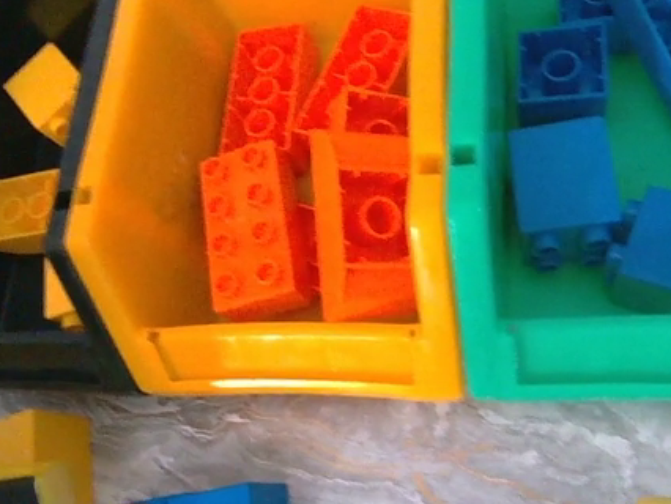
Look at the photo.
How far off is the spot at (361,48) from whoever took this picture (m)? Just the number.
0.259
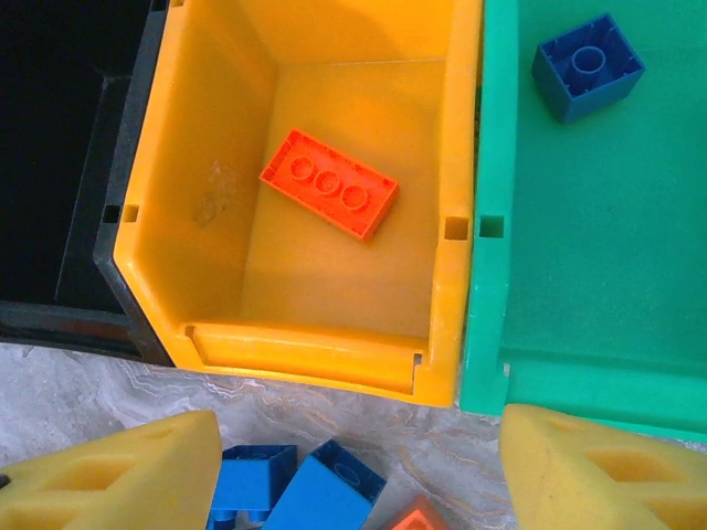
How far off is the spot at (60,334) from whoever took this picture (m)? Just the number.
0.208
